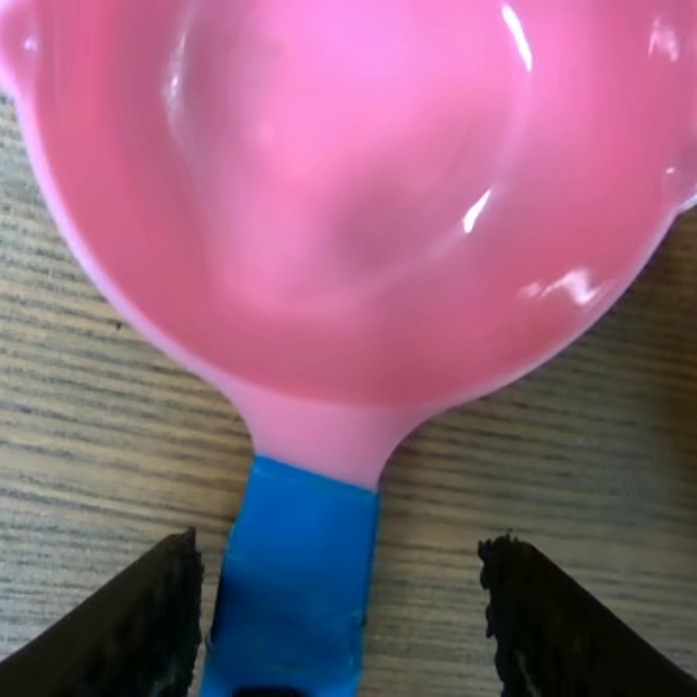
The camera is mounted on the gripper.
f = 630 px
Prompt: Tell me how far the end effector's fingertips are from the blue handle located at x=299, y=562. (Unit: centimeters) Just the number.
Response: 1.5

